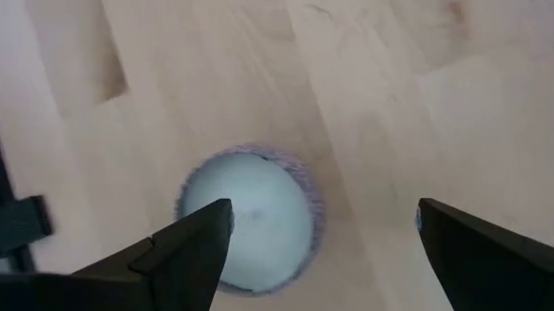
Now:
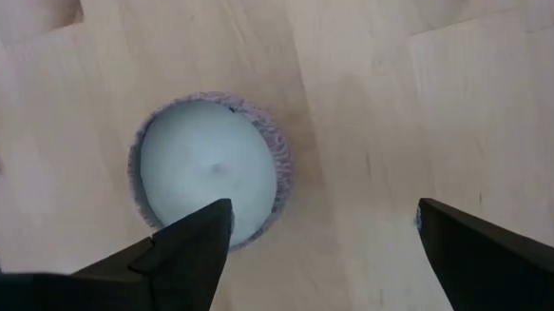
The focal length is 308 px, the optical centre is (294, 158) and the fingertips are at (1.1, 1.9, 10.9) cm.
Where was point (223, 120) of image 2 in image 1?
[258, 169]
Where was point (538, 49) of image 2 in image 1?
[544, 76]
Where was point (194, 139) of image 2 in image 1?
[233, 189]
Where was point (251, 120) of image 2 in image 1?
[283, 166]
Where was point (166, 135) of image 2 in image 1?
[207, 187]
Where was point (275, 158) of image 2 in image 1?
[308, 199]
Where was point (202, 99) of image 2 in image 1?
[239, 151]
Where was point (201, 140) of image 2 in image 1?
[240, 189]
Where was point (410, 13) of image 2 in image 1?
[416, 54]
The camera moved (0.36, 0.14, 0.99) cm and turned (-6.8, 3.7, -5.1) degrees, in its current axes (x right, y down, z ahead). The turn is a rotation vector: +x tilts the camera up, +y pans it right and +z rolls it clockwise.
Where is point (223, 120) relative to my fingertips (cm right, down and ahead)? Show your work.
Same point in image 1: (258, 169)
Lens distortion: small
With the camera's turn undone = (258, 169) rotated by (6.8, -3.7, 5.1) degrees = (238, 128)
Disparity in x = 238 - 223 = 15 px
Pixels from centre = 238 - 294 = -56 px
Depth = (focal length * move right - pixels from centre * move ahead) / disparity = (308 * 0.36 - (-56) * 0.99) / 15 = (110.88 - (-55.44)) / 15 = 166.32 / 15 = 11.1 cm
Right of the camera = (x - centre x) * depth / focal length = (223 - 294) * 11.1 / 308 = -2.6 cm
Down from the camera = (y - centre y) * depth / focal length = (120 - 158) * 11.1 / 308 = -1.4 cm
Offset = (right, down, depth) - fingertips = (-2.6, -1.4, 11.1) - (1.1, 1.9, 10.9) = (-3.7, -3.3, 0.2) cm
Between the fingers? no
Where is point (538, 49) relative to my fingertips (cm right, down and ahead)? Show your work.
Same point in image 1: (544, 76)
Lens distortion: small, but the parallax is too slight for a reliable depth
Estimated depth ~ 12.3 cm
Right of the camera ~ 9.9 cm
Down from the camera ~ -4.4 cm
Offset = (right, down, depth) - fingertips = (9.9, -4.4, 12.3) - (1.1, 1.9, 10.9) = (8.8, -6.3, 1.4) cm
Between the fingers? no
